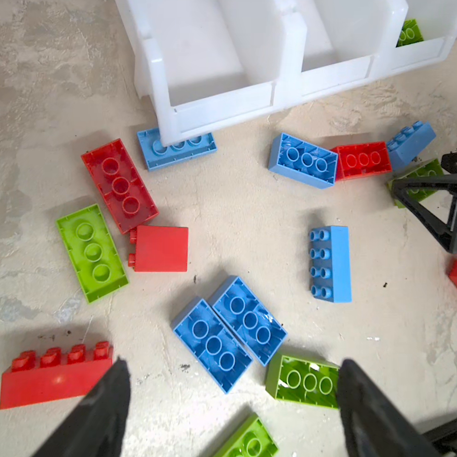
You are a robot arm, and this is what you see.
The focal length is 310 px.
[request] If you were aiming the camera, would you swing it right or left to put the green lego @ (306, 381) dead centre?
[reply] right
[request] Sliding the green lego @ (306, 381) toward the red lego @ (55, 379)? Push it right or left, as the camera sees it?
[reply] left
